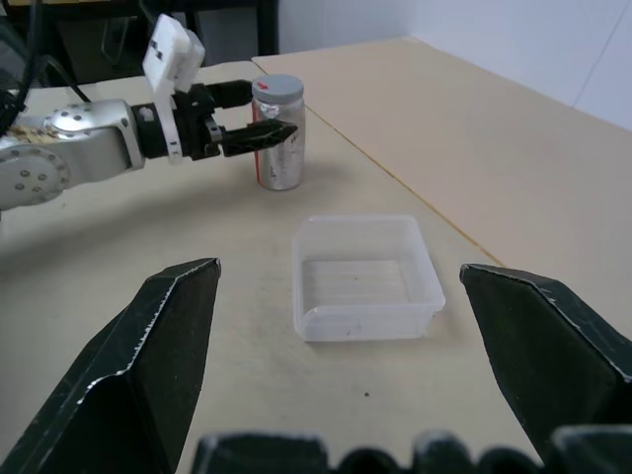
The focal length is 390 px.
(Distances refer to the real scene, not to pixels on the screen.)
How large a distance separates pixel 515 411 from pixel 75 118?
1.095 ft

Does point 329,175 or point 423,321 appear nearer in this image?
point 423,321

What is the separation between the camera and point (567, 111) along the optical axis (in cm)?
61.2

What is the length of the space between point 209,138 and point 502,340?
291 mm

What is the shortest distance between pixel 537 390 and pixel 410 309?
0.18 m

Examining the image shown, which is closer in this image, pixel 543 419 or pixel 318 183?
pixel 543 419

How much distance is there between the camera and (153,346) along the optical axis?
63 mm

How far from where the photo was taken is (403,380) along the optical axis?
0.25 metres

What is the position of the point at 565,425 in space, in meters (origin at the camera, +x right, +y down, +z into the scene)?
(0.044, 0.032, 0.066)

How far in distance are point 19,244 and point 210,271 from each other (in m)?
0.31

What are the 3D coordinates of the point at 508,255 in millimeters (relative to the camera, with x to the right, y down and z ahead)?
(171, 15, 337)

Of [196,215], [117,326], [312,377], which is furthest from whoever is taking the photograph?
[196,215]

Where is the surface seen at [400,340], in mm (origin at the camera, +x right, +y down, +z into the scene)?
(63, 72, 273)

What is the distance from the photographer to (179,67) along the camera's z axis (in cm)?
28.6

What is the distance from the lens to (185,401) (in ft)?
0.25

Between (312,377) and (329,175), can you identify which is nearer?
(312,377)

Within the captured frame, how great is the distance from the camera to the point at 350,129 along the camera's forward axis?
506mm

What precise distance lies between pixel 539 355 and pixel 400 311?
18.7cm

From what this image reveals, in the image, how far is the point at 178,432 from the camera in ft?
0.24

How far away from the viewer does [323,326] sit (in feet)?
0.86

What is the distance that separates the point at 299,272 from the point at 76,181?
0.626ft

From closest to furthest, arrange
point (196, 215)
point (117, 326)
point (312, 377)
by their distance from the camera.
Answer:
1. point (117, 326)
2. point (312, 377)
3. point (196, 215)

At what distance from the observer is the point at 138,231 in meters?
0.34
